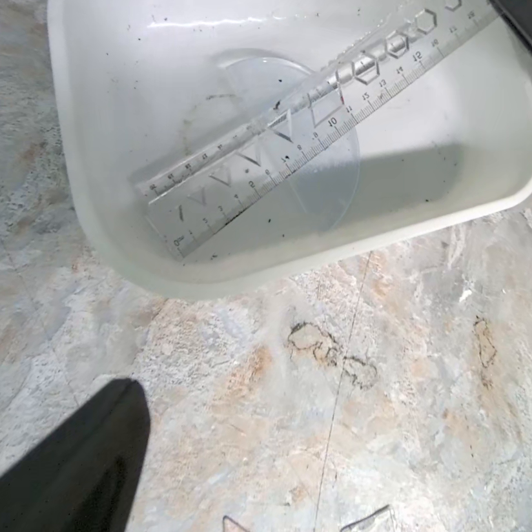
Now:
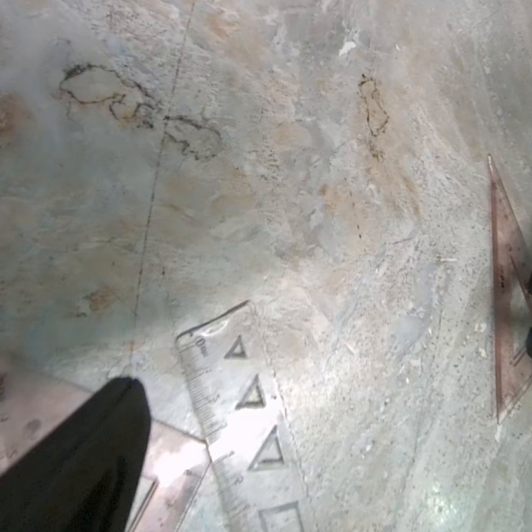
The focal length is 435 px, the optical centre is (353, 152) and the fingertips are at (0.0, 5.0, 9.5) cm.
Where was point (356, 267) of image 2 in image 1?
[468, 483]
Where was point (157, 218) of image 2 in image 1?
[335, 433]
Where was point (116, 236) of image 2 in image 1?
[310, 446]
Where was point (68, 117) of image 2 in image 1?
[291, 360]
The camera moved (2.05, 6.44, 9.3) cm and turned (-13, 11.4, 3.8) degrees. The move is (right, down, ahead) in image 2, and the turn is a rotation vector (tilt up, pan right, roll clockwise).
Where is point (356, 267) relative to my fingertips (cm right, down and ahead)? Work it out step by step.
Match in image 1: (468, 483)
Lens distortion: small, but non-square pixels can throw off triangulation
Estimated depth ≈ 20.0 cm
Right of the camera ≈ 0.1 cm
Down from the camera ≈ 4.9 cm
Offset = (right, down, depth) - fingertips = (0.1, 4.9, 20.0) - (0.0, 5.0, 9.5) = (0.1, -0.1, 10.5) cm
Between the fingers? no
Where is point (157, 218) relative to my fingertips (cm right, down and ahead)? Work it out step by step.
Match in image 1: (335, 433)
Lens distortion: small
Corrected for the turn = (335, 433) rotated by (13, -11.4, -3.8) degrees = (267, 317)
Disparity in x = 267 - 157 = 110 px
Pixels from centre = 267 - 353 = -86 px
Depth = (focal length * move right - pixels from centre * move ahead) / disparity = (435 * 2.05 - (-86) * 9.3) / 110 = (891.75 - (-799.8)) / 110 = 1691.55 / 110 = 15.4 cm
Right of the camera = (x - centre x) * depth / focal length = (157 - 353) * 15.4 / 435 = -6.9 cm
Down from the camera = (y - centre y) * depth / focal length = (218 - 152) * 15.4 / 435 = 2.3 cm
Offset = (right, down, depth) - fingertips = (-6.9, 2.3, 15.4) - (0.0, 5.0, 9.5) = (-6.9, -2.7, 5.9) cm
Between the fingers? no
